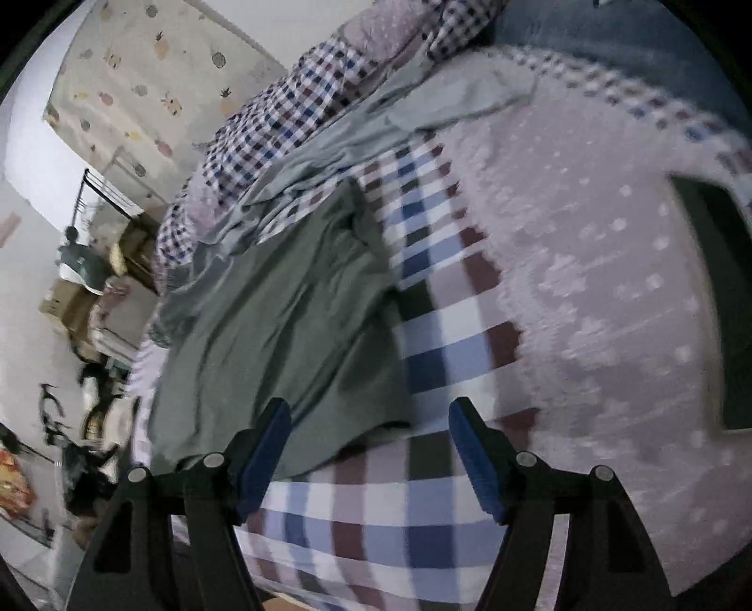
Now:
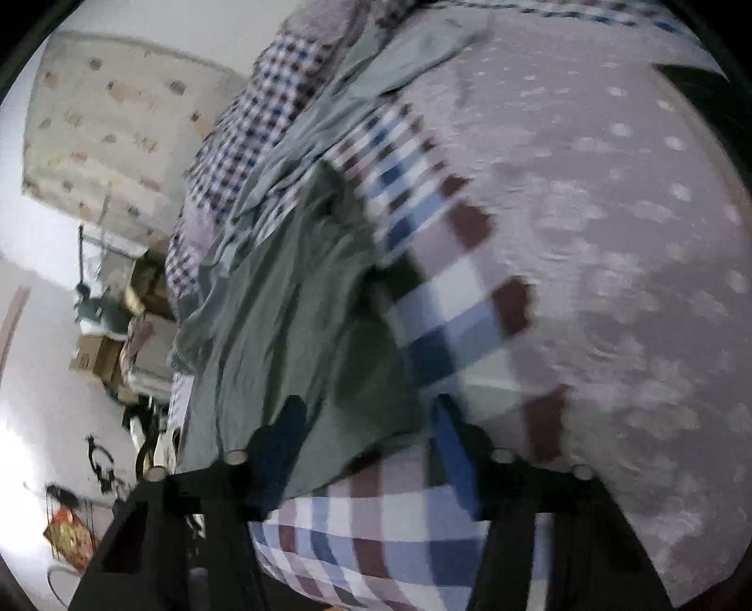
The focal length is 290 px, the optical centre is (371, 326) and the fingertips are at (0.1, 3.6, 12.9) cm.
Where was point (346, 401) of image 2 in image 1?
[350, 393]
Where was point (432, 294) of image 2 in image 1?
[440, 320]
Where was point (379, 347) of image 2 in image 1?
[386, 353]
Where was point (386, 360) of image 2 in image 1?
[390, 366]
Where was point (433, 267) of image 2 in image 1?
[445, 299]
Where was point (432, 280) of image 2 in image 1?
[441, 310]
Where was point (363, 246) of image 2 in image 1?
[384, 266]
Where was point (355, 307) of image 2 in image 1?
[371, 317]
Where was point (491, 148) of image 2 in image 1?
[508, 211]
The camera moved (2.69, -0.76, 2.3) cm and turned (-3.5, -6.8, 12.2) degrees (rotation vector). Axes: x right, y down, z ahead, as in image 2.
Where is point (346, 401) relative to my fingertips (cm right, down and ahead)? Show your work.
Match in image 1: (350, 393)
Lens distortion: small
Corrected for the turn = (350, 393) rotated by (3.5, 6.8, -12.2) degrees = (397, 374)
Disparity in x = 397 - 346 = 51 px
Pixels from centre = 397 - 371 = 26 px
Depth = (focal length * move right - pixels from centre * move ahead) / disparity = (290 * 2.69 - 26 * 2.3) / 51 = (780.1 - 59.8) / 51 = 720.3 / 51 = 14.1 cm
Right of the camera: about -1.2 cm
Down from the camera: about 3.8 cm
Offset = (right, down, depth) - fingertips = (-1.2, 3.8, 14.1) - (0.1, 3.6, 12.9) = (-1.3, 0.2, 1.2) cm
Between the fingers? maybe
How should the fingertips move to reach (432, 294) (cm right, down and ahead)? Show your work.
Match in image 1: (440, 320)
Lens distortion: small
Corrected for the turn = (440, 320) rotated by (3.5, 6.8, -12.2) degrees = (473, 283)
Disparity in x = 473 - 432 = 41 px
Pixels from centre = 473 - 371 = 102 px
Depth = (focal length * move right - pixels from centre * move ahead) / disparity = (290 * 2.69 - 102 * 2.3) / 41 = (780.1 - 234.6) / 41 = 545.5 / 41 = 13.3 cm
Right of the camera = (x - centre x) * depth / focal length = (432 - 371) * 13.3 / 290 = 2.8 cm
Down from the camera = (y - centre y) * depth / focal length = (294 - 326) * 13.3 / 290 = -1.5 cm
Offset = (right, down, depth) - fingertips = (2.8, -1.5, 13.3) - (0.1, 3.6, 12.9) = (2.7, -5.1, 0.4) cm
Between the fingers? no
